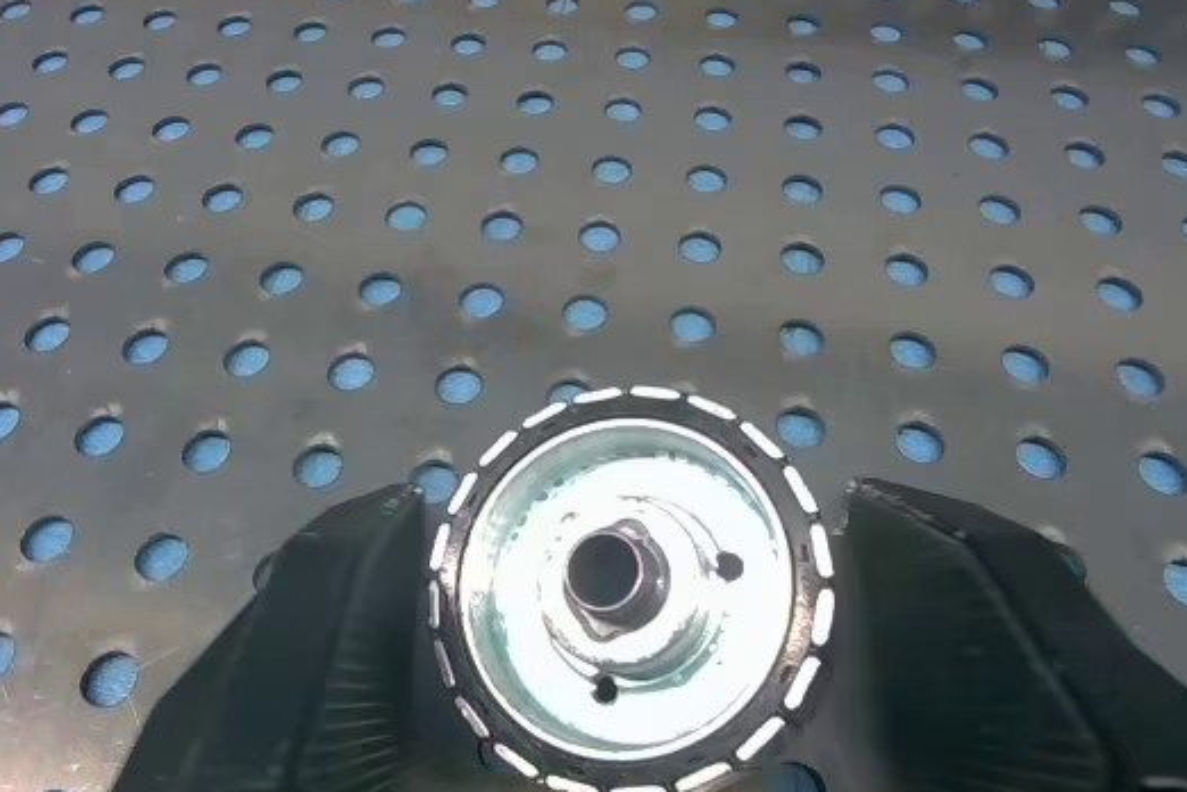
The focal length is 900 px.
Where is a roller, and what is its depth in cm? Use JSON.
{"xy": [624, 588], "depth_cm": 9.1}
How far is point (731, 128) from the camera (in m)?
0.157
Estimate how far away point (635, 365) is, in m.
0.130
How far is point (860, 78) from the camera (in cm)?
16.5
